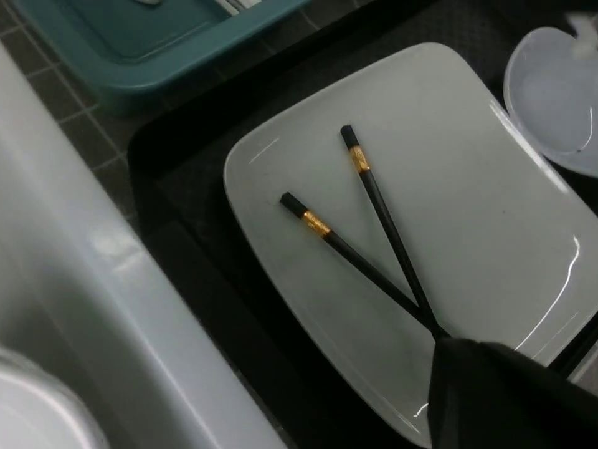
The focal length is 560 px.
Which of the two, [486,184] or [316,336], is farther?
[486,184]

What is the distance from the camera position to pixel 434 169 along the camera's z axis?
1.398ft

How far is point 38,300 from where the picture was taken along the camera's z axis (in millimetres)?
307

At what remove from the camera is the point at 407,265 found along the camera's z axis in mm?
383

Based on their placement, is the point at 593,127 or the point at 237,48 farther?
the point at 593,127

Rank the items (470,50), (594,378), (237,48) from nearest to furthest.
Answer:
(237,48), (594,378), (470,50)

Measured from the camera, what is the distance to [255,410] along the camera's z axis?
0.191 m

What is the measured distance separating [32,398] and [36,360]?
15.3 centimetres

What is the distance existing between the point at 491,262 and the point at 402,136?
0.366ft

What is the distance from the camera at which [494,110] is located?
462 millimetres

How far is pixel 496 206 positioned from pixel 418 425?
0.175 meters

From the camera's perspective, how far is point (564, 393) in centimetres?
9.8

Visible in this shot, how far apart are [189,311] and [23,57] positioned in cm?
25.9

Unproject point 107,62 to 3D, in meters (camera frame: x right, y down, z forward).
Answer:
(-0.097, -0.082, 0.281)

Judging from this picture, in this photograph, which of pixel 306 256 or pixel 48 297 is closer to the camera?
pixel 48 297

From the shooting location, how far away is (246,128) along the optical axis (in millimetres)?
394

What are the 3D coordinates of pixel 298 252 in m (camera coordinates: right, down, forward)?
(-0.001, 0.019, 0.367)

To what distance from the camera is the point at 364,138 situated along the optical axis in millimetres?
417

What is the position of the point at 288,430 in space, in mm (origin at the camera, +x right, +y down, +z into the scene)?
(-6, 119, 324)

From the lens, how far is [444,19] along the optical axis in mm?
491

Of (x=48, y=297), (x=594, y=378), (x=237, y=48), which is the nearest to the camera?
(x=48, y=297)

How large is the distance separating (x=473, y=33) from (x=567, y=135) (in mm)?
116

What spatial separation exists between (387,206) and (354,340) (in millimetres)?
101
